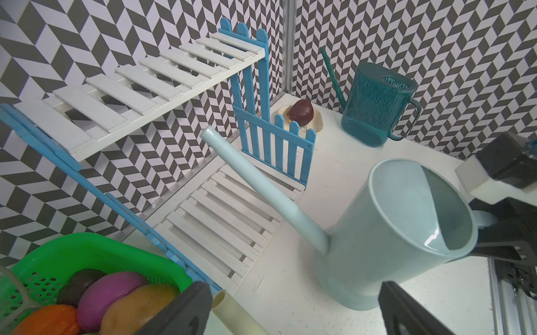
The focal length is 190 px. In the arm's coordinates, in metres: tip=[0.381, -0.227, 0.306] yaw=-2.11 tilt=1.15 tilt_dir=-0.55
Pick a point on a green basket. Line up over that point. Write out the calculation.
Green basket: at (73, 253)
Going straight down, the gripper lands at: (270, 317)
Error right in the picture ≈ -0.303 m
Error up in the picture ≈ 0.069 m
Picture right, in the arm's axes = (cos(yaw), sin(yaw)) = (cos(-2.11), sin(-2.11)) = (-0.513, -0.858)
Picture up, in the arm's axes = (-sin(yaw), cos(yaw)) = (0.858, -0.513)
Move = error right · picture right + error up · picture up = -0.303 · (-0.513, -0.858) + 0.069 · (0.858, -0.513) = (0.215, 0.225) m
Target = tip + move = (0.381, -0.227) + (0.215, 0.225) = (0.596, -0.002) m
Distance to move = √(0.215² + 0.225²) = 0.311 m
Already lined up (within 0.02 m)? 0.311 ≥ 0.02, so no
